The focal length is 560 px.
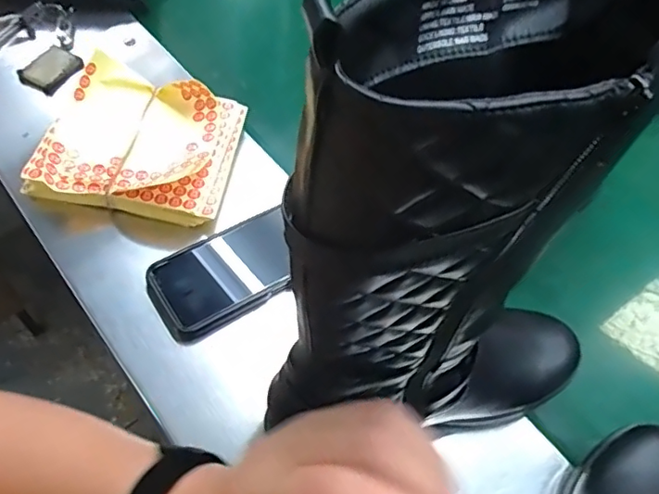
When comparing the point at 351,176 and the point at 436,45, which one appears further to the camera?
the point at 436,45

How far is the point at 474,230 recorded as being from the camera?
202 millimetres

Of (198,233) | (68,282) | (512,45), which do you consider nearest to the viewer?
(512,45)

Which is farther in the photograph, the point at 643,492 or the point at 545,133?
the point at 643,492

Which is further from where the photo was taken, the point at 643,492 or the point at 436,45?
the point at 643,492

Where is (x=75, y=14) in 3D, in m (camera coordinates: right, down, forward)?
(-0.327, -0.300, 0.703)

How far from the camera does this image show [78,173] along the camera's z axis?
20.30 inches

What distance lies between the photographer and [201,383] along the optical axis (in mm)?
463

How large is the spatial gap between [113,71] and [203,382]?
0.336 metres

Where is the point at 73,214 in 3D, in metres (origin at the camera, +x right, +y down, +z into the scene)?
(-0.253, -0.032, 0.533)

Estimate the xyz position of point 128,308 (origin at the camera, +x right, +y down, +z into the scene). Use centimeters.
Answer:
(-17.7, 5.4, 47.5)

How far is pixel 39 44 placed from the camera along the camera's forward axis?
2.178 feet

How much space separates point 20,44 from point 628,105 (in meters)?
0.699

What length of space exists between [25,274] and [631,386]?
126.5 cm

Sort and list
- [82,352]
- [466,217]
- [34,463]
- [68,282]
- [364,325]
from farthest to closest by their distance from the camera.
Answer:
[82,352] → [68,282] → [34,463] → [364,325] → [466,217]

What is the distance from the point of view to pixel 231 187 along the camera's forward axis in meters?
0.603

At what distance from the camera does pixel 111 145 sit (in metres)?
0.536

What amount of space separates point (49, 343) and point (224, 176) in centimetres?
90.7

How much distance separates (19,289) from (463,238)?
4.472 feet

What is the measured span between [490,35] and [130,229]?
412mm

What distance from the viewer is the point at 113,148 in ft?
1.757

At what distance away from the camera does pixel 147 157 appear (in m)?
0.541

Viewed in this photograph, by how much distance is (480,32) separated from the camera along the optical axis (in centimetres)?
22.2
